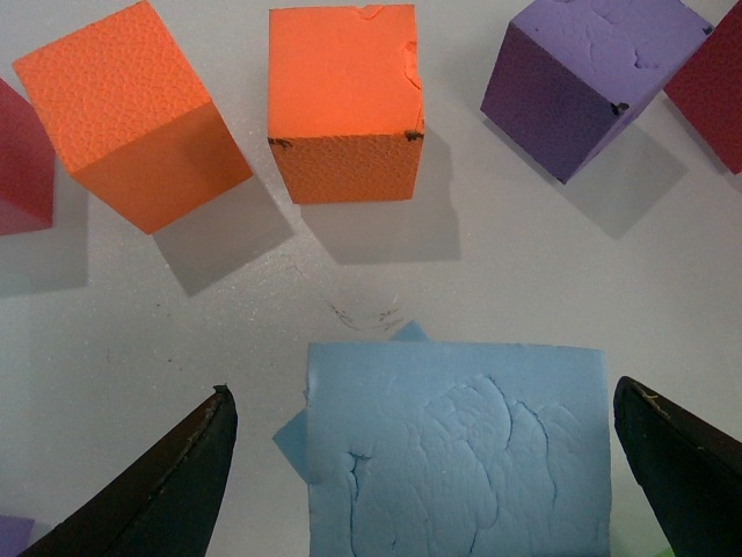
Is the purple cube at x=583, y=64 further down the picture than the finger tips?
No
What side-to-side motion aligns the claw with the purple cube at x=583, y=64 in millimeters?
75 mm to the right
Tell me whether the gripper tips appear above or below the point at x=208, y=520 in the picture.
Above
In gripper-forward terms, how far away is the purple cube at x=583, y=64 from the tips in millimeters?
About 122 mm
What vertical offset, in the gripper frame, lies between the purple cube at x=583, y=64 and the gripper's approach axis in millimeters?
54 mm up
